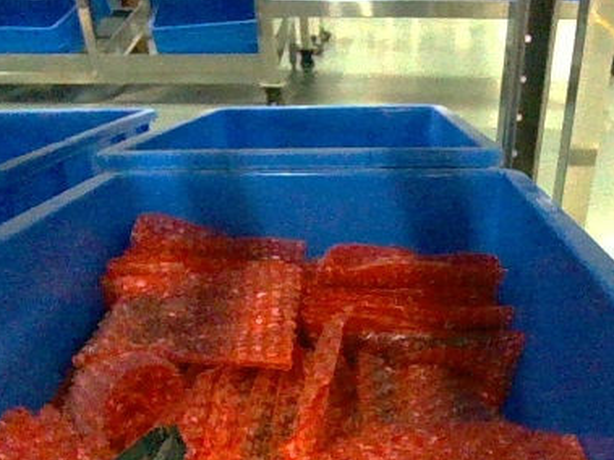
**What's the camera's distance to the surface at (519, 282) in metres?**
0.44 meters

**Determine whether the surface at (595, 117) is positioned farther from the camera than the surface at (179, 232). Answer yes or no.**
yes

**Depth estimate for the surface at (268, 362), please. Give it in metres.**
0.39 meters

**Given the surface at (224, 378) and the surface at (170, 248), return the one closer to the camera.**
the surface at (224, 378)

**Give me the direct distance from the surface at (170, 248) to the surface at (276, 358). Give it in metres.**
0.17 meters

**Let me know the depth of the surface at (276, 358). Give it in metres.**
0.39 meters

